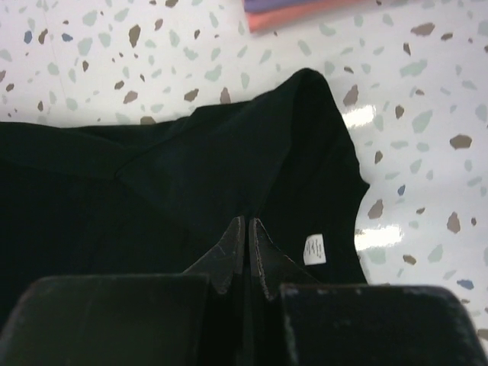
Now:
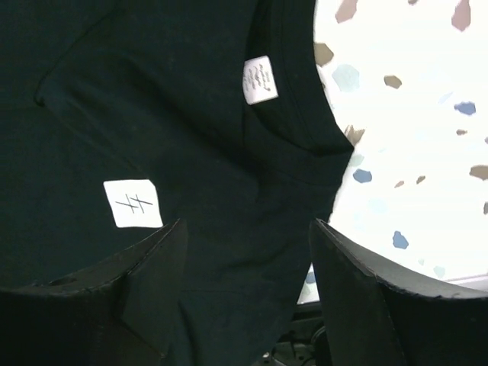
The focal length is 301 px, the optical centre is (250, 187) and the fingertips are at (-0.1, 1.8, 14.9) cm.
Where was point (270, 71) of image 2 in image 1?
[322, 244]
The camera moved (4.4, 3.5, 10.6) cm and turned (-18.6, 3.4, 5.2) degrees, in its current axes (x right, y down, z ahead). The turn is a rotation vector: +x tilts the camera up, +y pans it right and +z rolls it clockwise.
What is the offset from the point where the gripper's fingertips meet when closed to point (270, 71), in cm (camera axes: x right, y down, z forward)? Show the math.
Match in image 1: (322, 244)
Lens distortion: small
Without the rotation = (322, 244) rotated by (18.6, -3.4, -5.2) degrees = (303, 140)
Shift in y = 140 − 71 = 69 px
Pixels from centre = 140 − 187 = -47 px
Depth = (focal length × move down − pixels from centre × move ahead) / shift = (301 × 3.5 − (-47) × 10.6) / 69 = (1053.5 − (-498.2)) / 69 = 1551.7 / 69 = 22.5 cm
Right of the camera = (x − centre x) × depth / focal length = (270 − 250) × 22.5 / 301 = 1.5 cm
Down from the camera = (y − centre y) × depth / focal length = (71 − 187) × 22.5 / 301 = -8.7 cm
From the fingertips = (right, down, depth) − fingertips = (1.5, -8.7, 22.5) − (-0.1, 1.8, 14.9) = (1.6, -10.5, 7.6) cm
Between the fingers? no
